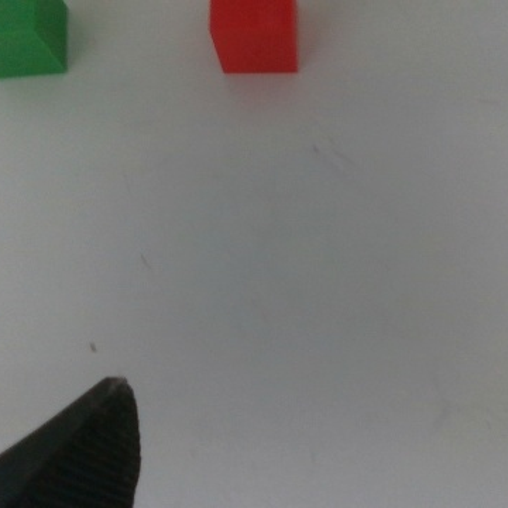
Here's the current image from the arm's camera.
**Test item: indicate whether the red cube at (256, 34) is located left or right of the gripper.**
Compared with the jaws, the red cube at (256, 34) is off to the left.

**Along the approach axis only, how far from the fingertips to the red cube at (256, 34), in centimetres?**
Along where the gripper points, the separation between its tips and the red cube at (256, 34) is 30.3 centimetres.

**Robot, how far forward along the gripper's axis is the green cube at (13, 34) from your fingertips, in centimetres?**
For the fingertips to be even with the green cube at (13, 34), the arm must advance 31.1 centimetres.

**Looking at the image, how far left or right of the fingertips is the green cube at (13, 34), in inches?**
Seen from the wrist camera, the green cube at (13, 34) is offset from the fingertips by 7.1 inches left.

